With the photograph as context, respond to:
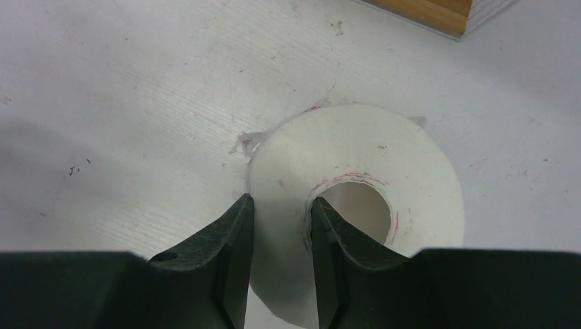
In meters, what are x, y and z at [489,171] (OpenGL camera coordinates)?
(0.215, -0.007, -0.315)

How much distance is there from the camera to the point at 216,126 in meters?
0.28

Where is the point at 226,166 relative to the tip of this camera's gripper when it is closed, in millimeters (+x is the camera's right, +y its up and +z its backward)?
(-55, 16, -131)

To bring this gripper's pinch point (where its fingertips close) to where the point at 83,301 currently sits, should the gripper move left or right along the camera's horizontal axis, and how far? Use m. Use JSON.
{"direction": "left", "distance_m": 0.018}

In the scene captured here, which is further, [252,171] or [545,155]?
[545,155]

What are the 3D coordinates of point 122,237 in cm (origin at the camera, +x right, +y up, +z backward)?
(-14.9, -6.6, -26.5)

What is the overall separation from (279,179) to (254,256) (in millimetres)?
36

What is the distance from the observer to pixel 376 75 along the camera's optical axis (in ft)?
0.99

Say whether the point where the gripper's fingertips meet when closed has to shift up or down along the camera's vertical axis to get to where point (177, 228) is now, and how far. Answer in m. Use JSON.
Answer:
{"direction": "down", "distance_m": 0.041}

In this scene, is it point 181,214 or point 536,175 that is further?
point 536,175

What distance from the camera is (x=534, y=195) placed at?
321 millimetres

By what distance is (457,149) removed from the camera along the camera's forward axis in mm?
311

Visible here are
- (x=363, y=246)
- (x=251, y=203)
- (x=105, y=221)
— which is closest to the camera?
(x=363, y=246)

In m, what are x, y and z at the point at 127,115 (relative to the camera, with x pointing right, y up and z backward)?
(-0.148, 0.044, -0.270)

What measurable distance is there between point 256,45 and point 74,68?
167 millimetres

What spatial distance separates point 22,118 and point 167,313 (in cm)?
30.7

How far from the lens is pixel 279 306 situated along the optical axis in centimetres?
13.4

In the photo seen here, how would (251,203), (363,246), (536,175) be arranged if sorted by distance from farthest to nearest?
(536,175) → (251,203) → (363,246)

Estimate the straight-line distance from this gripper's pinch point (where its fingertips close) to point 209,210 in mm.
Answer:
147

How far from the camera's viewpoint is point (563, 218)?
1.062 ft

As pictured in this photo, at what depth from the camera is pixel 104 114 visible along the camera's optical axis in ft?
0.88

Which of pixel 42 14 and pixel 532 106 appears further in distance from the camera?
pixel 532 106

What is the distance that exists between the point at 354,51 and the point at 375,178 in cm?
20.6

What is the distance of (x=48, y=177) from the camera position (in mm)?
260

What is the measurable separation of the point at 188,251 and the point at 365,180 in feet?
0.28

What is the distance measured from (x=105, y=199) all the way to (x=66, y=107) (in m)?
0.09

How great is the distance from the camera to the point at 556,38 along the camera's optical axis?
0.33 meters
